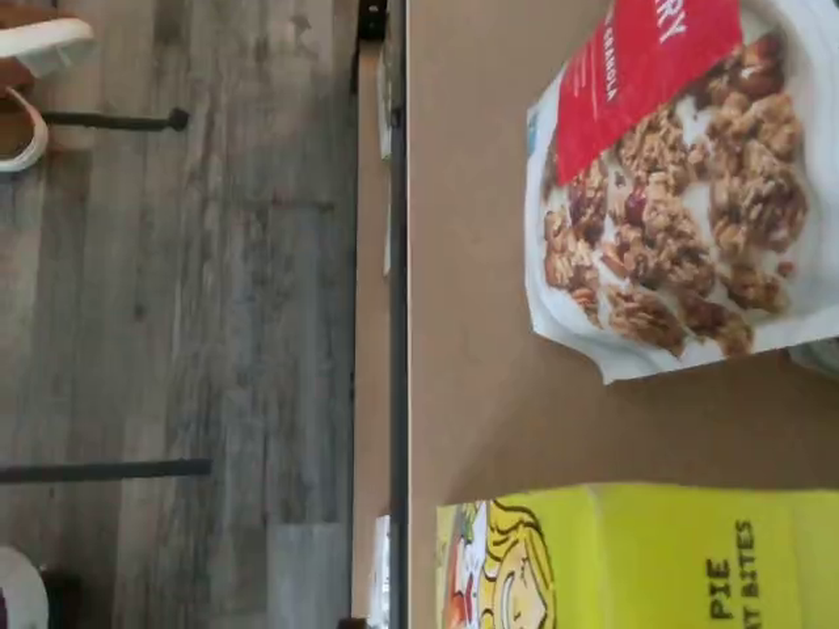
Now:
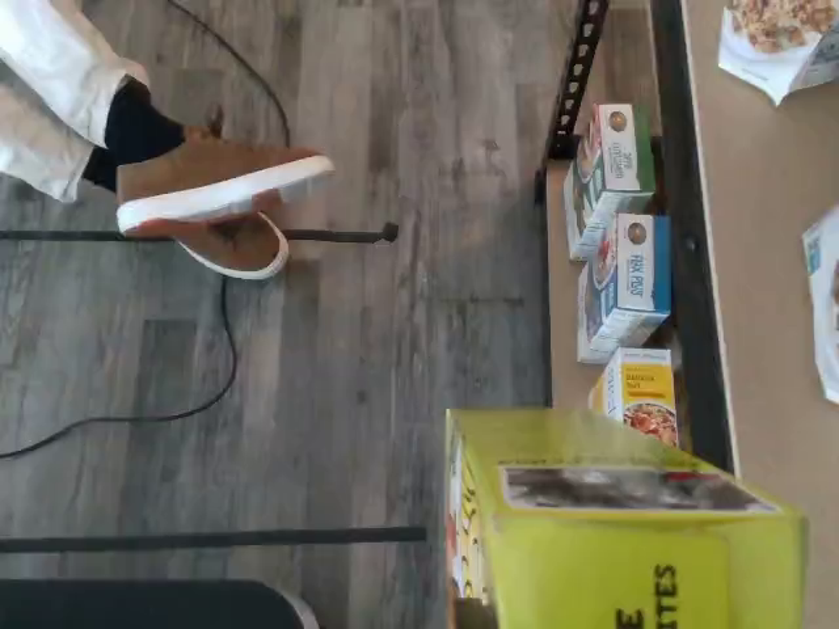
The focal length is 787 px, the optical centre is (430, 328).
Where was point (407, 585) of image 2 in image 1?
[186, 523]
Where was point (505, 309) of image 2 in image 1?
[312, 215]
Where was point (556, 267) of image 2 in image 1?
[366, 168]
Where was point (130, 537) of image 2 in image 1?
out of view
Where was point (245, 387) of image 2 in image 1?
out of view
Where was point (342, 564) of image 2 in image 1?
[111, 502]
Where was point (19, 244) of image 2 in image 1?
out of view
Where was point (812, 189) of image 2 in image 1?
[547, 47]
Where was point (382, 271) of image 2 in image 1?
[167, 166]
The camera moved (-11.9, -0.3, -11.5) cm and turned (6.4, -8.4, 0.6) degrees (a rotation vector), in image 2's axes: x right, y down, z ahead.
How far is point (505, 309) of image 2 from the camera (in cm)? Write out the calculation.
Match in image 1: (312, 215)
Lens distortion: small
With the camera's turn undone = (312, 215) rotated by (-6.4, 8.4, -0.6) degrees = (428, 305)
Shift in x = 428 - 505 = -77 px
Pixels from centre = 428 - 430 = -2 px
Depth = (focal length * move right - pixels from centre * move ahead) / shift = (787 * (-11.9) - (-2) * (-11.5)) / (-77) = (-9365.3 - 23) / (-77) = -9388.3 / (-77) = 121.9 cm
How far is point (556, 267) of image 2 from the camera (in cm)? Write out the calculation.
Match in image 1: (366, 168)
Lens distortion: small
With the camera's turn undone = (366, 168) rotated by (-6.4, 8.4, -0.6) degrees = (481, 258)
Shift in x = 481 - 556 = -75 px
Pixels from centre = 481 - 430 = 51 px
Depth = (focal length * move right - pixels from centre * move ahead) / shift = (787 * (-11.9) - 51 * (-11.5)) / (-75) = (-9365.3 - (-586.5)) / (-75) = -8778.8 / (-75) = 117.1 cm
